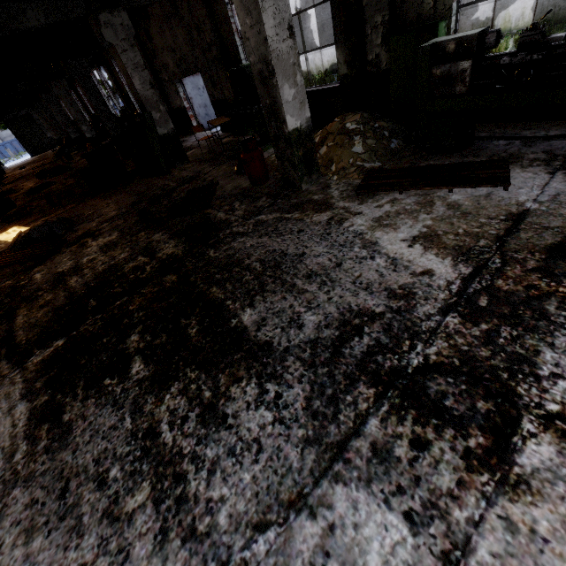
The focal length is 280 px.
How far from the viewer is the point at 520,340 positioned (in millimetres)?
2170

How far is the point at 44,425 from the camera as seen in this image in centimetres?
279

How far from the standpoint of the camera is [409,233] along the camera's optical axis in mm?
3520

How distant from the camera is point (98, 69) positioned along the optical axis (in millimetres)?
18359

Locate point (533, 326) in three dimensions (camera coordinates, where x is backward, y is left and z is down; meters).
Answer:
(-2.22, -1.97, 0.34)

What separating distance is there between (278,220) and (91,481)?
3872mm

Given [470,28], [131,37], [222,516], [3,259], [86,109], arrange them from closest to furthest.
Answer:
[222,516] < [3,259] < [131,37] < [470,28] < [86,109]

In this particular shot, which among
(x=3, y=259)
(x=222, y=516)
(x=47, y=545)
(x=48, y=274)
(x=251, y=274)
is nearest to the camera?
(x=222, y=516)

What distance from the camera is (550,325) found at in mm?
2199

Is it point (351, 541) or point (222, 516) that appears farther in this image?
point (222, 516)

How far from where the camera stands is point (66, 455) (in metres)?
2.48

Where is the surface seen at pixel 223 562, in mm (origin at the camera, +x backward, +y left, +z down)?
(-1667, 352, 1644)

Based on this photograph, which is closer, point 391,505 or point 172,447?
point 391,505

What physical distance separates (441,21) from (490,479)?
6.66m

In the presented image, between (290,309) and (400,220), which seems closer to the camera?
(290,309)

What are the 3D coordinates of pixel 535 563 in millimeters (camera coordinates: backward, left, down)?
(-1358, -1212, 1348)

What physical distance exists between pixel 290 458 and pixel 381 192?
156 inches

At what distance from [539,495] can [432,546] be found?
2.13 feet

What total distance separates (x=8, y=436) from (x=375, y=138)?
6.83m

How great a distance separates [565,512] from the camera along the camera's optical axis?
57.3 inches

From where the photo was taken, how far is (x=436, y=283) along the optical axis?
9.23 ft

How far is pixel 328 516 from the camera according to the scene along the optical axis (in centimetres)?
169

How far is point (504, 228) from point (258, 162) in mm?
4429
